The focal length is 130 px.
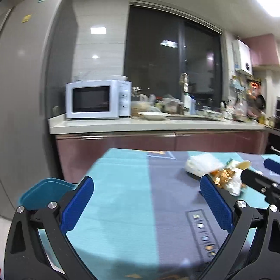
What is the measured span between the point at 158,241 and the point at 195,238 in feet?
0.22

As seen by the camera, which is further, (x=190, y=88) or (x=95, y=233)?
(x=190, y=88)

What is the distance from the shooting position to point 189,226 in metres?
0.20

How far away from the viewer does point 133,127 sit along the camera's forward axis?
0.74m

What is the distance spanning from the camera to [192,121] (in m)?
0.89

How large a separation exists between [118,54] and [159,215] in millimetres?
1330

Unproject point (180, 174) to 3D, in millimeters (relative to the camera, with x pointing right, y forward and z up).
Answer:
(121, 384, -106)

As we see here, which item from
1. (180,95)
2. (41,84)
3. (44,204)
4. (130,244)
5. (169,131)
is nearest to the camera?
(130,244)

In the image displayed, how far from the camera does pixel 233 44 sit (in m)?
1.31

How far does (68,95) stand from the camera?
0.78 metres

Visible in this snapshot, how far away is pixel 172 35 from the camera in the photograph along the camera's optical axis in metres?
1.25

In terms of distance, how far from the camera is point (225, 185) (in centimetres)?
25.3

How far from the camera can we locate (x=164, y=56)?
4.340ft

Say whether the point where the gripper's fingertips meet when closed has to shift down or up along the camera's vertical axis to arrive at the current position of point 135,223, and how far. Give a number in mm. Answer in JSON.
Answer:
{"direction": "down", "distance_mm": 121}

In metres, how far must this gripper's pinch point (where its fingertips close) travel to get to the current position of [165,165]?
0.33

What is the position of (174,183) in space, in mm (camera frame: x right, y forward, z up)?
(93, 343, -118)

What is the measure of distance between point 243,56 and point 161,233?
7.879 ft

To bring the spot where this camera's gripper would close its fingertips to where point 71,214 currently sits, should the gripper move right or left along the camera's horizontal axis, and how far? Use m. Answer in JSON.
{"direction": "left", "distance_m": 0.051}

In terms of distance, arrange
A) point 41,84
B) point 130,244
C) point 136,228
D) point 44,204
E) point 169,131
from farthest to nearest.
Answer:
point 169,131, point 41,84, point 44,204, point 136,228, point 130,244

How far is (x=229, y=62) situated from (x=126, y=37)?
5.067 feet

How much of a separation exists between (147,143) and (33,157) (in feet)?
2.22

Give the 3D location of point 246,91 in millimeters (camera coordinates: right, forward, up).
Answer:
(1809, 1626, 834)

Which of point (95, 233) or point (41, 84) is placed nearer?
point (95, 233)

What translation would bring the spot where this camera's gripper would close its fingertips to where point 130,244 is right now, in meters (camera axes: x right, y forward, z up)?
(-0.024, 0.037, -0.135)

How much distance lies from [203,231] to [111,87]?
0.83m

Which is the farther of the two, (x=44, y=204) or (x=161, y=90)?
(x=161, y=90)

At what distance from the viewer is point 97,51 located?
3.388 ft
